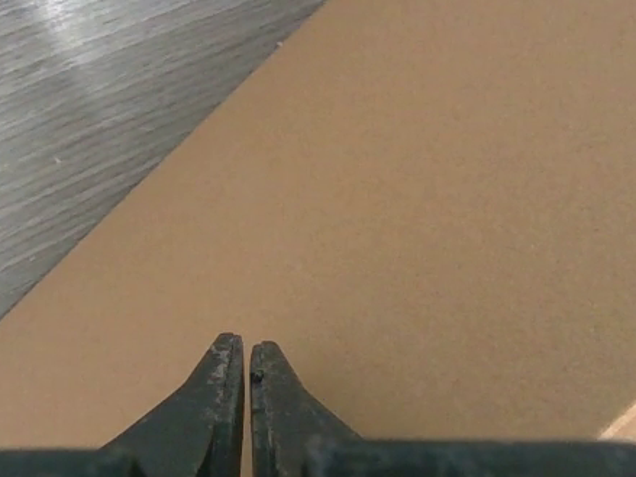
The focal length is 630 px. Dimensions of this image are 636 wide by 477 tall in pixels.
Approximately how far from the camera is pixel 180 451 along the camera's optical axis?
7.4cm

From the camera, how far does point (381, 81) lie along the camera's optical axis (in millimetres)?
206

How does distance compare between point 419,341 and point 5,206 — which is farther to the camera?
point 5,206

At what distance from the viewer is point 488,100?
180mm

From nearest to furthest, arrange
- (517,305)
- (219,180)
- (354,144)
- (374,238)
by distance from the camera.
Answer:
1. (517,305)
2. (374,238)
3. (354,144)
4. (219,180)

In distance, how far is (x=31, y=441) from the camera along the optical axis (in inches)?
7.50

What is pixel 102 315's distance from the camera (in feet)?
0.690

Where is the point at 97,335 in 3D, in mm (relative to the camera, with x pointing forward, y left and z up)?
(205, 75, -33)

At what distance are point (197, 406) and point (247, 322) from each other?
83 mm

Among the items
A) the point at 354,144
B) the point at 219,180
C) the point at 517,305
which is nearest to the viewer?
the point at 517,305

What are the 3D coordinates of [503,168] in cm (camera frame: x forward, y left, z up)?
(16.4, -4.6, 1.7)

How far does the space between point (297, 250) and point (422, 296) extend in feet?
0.141

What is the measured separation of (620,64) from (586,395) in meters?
0.088

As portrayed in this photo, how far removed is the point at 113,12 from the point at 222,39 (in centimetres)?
4.2

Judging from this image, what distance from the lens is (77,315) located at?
218 mm

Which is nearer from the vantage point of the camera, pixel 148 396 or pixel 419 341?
pixel 419 341

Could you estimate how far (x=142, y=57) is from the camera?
0.222 metres

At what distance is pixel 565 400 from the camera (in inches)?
4.95

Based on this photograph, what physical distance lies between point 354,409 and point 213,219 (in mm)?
91

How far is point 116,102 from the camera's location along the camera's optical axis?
0.224m

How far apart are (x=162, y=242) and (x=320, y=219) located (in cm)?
6.4

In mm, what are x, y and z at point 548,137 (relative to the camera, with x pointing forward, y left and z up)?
(164, -57, 25)

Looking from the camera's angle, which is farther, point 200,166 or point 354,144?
point 200,166
